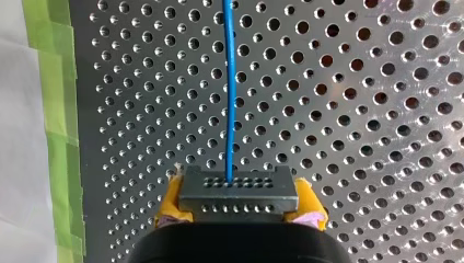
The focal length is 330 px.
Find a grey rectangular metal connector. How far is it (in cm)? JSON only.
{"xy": [255, 199], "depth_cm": 11.3}
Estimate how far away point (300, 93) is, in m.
0.24
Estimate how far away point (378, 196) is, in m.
0.26
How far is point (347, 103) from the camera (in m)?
0.24
